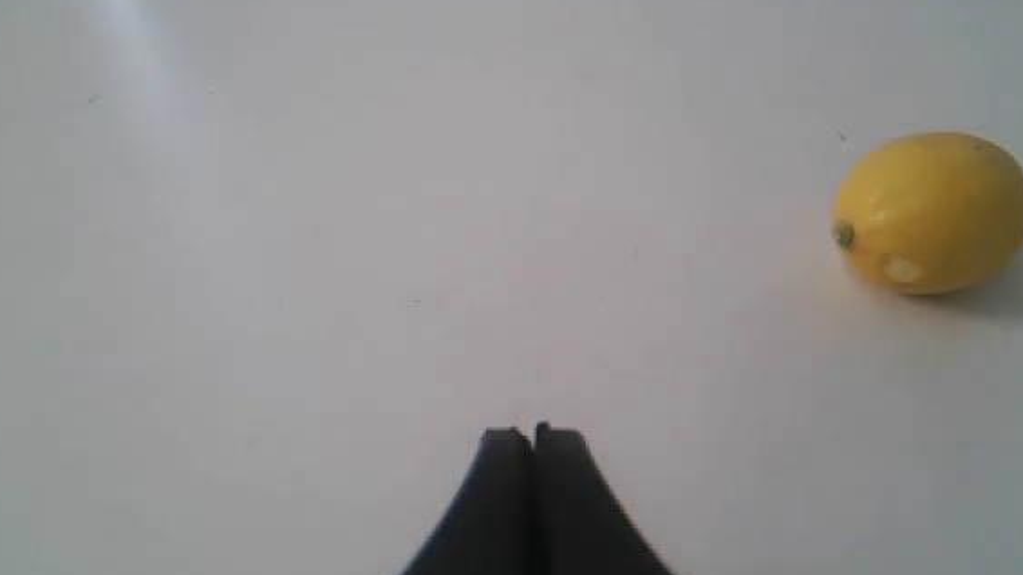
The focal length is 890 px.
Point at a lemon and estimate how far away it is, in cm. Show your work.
Pixel: (933, 207)
Edge pixels: (932, 132), (932, 292)
Span in pixels = 292 − 132 = 160 px
Real span ≈ 5.4 cm
Depth = focal length × real span ÷ span in pixels = 890 × 5.4 ÷ 160 = 30.0 cm
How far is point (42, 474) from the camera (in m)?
0.277
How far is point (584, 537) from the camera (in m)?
0.088
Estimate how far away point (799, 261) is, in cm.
33.7
